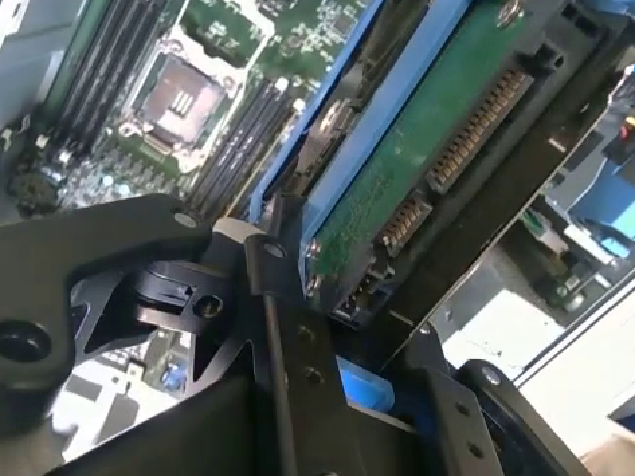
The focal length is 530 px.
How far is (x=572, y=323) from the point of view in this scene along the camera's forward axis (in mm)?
381

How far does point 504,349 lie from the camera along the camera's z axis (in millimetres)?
383

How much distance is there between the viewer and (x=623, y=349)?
0.63m

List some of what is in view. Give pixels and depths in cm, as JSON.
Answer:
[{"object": "disk", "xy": [443, 144], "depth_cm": 10.2}]

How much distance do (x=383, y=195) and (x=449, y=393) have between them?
0.139 feet

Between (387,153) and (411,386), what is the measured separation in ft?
0.17

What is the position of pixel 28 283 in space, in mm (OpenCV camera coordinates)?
(-41, 6, 74)

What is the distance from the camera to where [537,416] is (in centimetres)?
11.0

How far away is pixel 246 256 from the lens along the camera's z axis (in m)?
0.11

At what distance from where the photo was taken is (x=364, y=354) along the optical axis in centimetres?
11.5

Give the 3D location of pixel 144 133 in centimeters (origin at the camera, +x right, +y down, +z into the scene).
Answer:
(-14.8, -8.9, 45.3)

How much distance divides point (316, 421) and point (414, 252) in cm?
4.5

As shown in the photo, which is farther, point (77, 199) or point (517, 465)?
point (77, 199)

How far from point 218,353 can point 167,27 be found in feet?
1.24

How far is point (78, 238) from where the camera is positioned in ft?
0.29

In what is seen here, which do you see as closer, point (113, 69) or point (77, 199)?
point (113, 69)

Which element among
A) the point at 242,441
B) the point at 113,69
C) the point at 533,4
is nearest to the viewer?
the point at 242,441

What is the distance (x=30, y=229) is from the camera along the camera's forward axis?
0.276 feet
